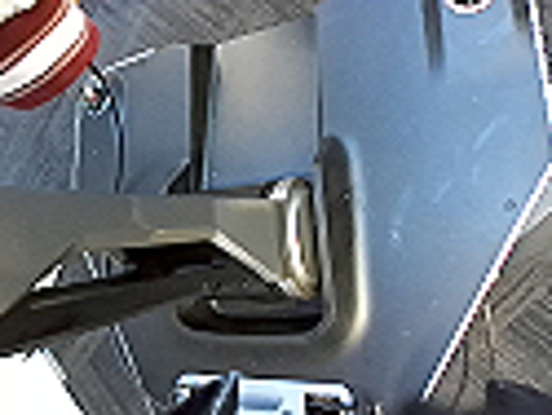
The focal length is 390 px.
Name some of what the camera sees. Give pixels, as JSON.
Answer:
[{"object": "striped cuff", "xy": [24, 50]}]

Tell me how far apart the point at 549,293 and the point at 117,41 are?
3.651ft

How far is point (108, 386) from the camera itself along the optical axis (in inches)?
35.79

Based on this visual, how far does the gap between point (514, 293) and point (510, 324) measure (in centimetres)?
4.9

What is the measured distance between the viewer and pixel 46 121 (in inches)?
43.42

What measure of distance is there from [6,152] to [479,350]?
51.26 inches

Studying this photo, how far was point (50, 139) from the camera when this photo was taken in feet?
3.58

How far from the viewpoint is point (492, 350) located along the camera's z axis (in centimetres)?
60.0

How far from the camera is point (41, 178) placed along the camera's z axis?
109.7 cm

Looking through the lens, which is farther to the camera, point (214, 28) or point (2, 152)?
point (2, 152)

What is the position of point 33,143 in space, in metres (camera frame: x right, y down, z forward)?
(-0.683, -0.181, 1.119)

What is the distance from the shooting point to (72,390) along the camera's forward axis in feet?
3.12

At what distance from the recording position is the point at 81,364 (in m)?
0.95

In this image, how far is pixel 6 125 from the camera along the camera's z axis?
1.16 m

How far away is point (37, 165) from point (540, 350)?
1.25m

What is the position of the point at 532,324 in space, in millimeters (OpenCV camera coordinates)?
(402, 184, 582)
